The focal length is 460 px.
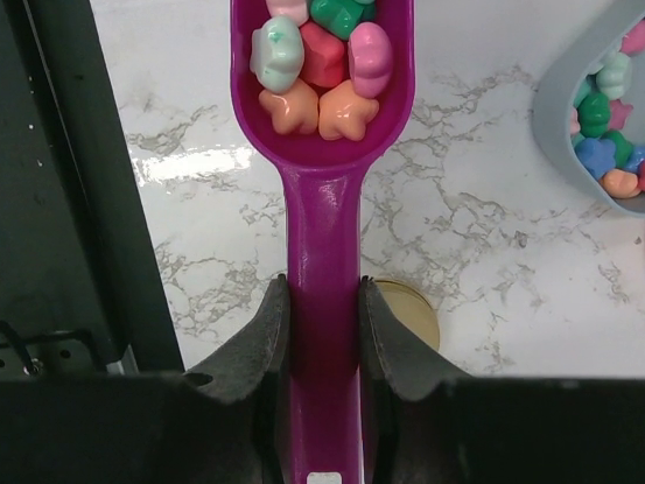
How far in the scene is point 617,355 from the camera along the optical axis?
0.328m

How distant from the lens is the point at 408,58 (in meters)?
0.137

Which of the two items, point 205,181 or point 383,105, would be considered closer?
point 383,105

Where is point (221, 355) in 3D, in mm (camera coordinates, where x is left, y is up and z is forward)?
(20, -22, 90)

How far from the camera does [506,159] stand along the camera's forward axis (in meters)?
0.270

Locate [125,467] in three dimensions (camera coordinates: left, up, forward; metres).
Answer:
(0.013, -0.015, 0.031)

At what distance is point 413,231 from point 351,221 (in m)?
0.156

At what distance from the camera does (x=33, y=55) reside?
9.38 inches

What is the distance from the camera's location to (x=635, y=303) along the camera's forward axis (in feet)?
1.026

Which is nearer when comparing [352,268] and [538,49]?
[352,268]

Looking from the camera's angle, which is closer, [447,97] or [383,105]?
[383,105]

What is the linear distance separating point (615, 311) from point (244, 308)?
0.257m

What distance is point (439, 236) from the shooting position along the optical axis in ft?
0.936

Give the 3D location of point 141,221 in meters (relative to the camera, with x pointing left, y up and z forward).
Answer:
(0.107, 0.013, 0.273)

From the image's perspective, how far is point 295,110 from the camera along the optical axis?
0.472 ft

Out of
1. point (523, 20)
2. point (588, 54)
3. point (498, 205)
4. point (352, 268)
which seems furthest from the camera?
point (498, 205)

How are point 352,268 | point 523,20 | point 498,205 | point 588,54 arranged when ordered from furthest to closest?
point 498,205
point 523,20
point 588,54
point 352,268

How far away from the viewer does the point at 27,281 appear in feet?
0.907

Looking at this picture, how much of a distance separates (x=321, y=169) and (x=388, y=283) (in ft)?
0.567

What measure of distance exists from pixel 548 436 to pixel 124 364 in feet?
1.052

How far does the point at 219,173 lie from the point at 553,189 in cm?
20.4

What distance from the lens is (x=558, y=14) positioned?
242mm

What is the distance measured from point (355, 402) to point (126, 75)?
0.207 metres
